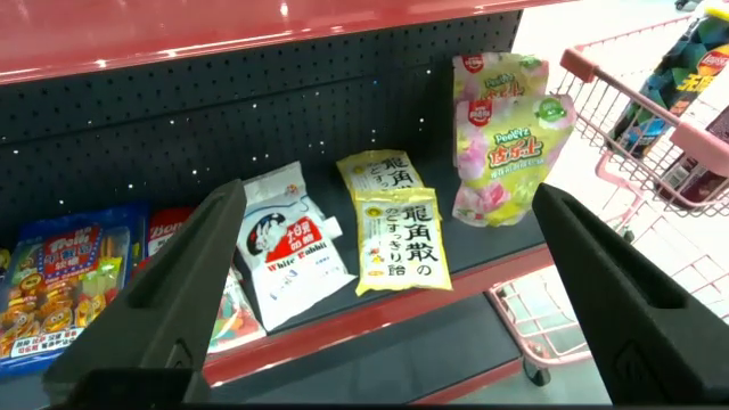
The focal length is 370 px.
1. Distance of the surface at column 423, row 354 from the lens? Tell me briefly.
Measured from the camera, the surface at column 423, row 354 is 837 mm away.
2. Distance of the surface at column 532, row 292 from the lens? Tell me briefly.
Measured from the camera, the surface at column 532, row 292 is 964 mm away.
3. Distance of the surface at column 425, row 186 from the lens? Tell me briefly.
Measured from the camera, the surface at column 425, row 186 is 658 mm away.
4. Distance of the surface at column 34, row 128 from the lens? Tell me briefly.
Measured from the camera, the surface at column 34, row 128 is 477 mm away.
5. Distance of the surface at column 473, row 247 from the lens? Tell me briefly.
Measured from the camera, the surface at column 473, row 247 is 578 mm away.
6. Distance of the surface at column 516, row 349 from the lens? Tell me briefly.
Measured from the camera, the surface at column 516, row 349 is 847 mm away.
